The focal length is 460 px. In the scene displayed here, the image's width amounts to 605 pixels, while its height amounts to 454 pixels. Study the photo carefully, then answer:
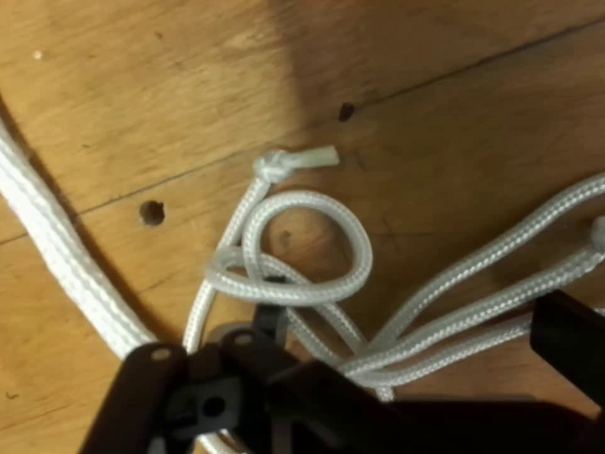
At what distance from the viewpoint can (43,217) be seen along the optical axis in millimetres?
173

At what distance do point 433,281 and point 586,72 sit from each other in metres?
0.080

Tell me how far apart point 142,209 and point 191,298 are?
0.124ft

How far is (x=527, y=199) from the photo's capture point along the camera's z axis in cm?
14.9

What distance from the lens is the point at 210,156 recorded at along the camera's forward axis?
162 millimetres

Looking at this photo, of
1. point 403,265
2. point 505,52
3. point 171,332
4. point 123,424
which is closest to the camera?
point 123,424

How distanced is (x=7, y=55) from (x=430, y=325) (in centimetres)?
17.3

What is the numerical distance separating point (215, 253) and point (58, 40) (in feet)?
0.294

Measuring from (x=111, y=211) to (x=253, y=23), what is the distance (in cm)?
8.4

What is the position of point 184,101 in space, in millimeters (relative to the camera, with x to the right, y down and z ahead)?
(-40, -43, 159)

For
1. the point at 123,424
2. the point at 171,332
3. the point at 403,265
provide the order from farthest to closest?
1. the point at 171,332
2. the point at 403,265
3. the point at 123,424

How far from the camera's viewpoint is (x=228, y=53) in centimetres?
15.3

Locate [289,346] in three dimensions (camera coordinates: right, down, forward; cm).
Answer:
(-0.5, 4.5, 17.4)

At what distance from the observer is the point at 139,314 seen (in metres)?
0.182

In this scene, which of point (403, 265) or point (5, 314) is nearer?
point (403, 265)

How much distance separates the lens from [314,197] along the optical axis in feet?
0.514

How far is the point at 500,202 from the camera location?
150mm

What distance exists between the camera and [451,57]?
0.142m

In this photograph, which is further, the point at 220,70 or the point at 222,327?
the point at 222,327

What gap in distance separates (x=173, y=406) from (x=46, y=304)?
11.2 centimetres

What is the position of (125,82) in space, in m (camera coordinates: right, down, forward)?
(-0.060, -0.049, 0.161)

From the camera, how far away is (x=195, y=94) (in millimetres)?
158

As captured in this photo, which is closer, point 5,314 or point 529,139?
point 529,139
